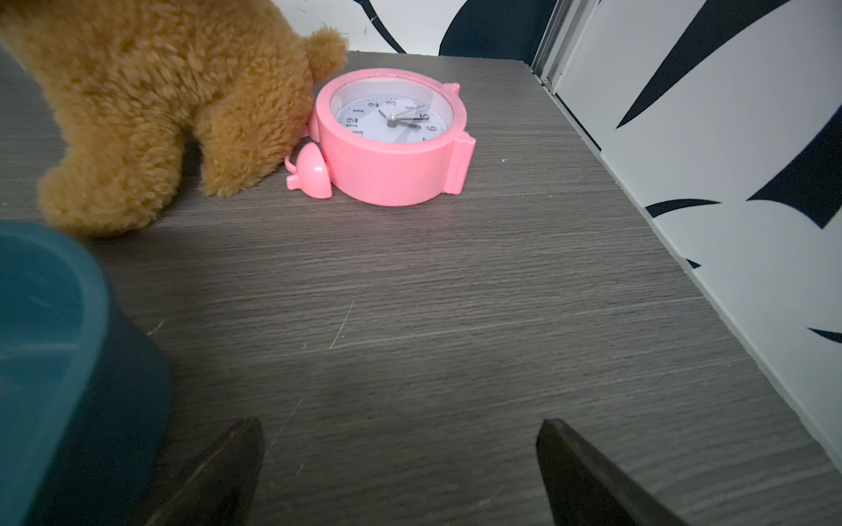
Query: In the left-right direction, how far is the dark teal storage box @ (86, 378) from the fingers? Measure in inches. Roughly is fine. Answer in a sentence.
Result: The left/right displacement of the dark teal storage box relative to the tool tip is 3 inches left.
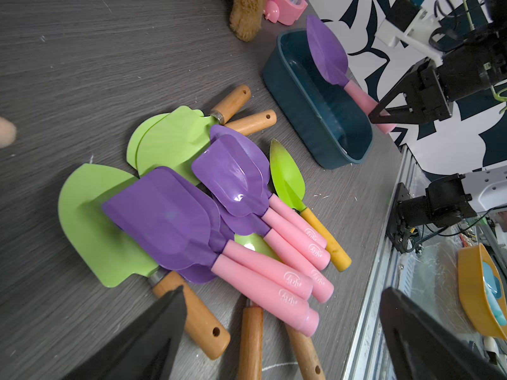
Query: In the left-right direction, how far is the yellow handle @ (342, 262) from the fingers? Measure in inches. Roughly is fine. Answer in a sentence.
Result: The left/right displacement of the yellow handle @ (342, 262) relative to the tool tip is 4 inches right.
